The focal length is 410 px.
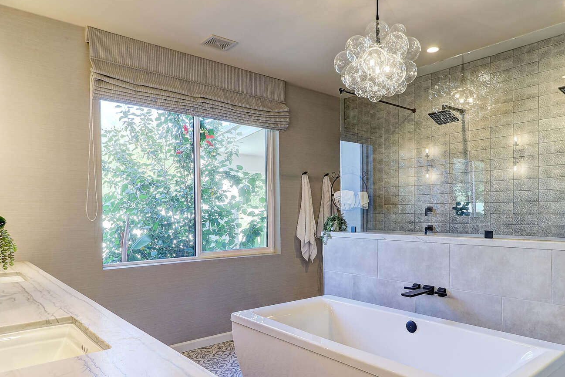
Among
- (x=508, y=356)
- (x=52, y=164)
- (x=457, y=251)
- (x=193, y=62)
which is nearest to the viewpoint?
(x=508, y=356)

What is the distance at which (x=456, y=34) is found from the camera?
317cm

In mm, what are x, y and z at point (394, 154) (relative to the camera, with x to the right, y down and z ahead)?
(888, -258, 3201)

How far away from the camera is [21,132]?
9.78 ft

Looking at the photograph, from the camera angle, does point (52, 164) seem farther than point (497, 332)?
Yes

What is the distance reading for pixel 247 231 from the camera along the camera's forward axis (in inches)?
165

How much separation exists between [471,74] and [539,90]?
0.47m

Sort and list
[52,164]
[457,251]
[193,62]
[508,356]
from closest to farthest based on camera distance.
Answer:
1. [508,356]
2. [457,251]
3. [52,164]
4. [193,62]

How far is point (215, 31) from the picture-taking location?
10.7 feet

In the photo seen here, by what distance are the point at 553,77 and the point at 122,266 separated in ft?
11.0

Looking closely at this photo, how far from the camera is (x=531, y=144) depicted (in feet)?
8.46

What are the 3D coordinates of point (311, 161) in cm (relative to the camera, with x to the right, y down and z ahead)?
(34, -29, 461)

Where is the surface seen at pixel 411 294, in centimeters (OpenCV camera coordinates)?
(84, 69, 256)

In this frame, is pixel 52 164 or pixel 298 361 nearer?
pixel 298 361

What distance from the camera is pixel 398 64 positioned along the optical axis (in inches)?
92.4

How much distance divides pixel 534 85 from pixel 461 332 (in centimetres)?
166

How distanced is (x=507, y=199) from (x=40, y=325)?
262 centimetres

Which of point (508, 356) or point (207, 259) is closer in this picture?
point (508, 356)

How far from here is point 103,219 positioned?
10.9 feet

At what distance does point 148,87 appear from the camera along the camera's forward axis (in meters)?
3.47

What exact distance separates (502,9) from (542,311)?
200cm

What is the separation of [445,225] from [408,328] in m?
0.80

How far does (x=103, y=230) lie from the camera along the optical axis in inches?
130
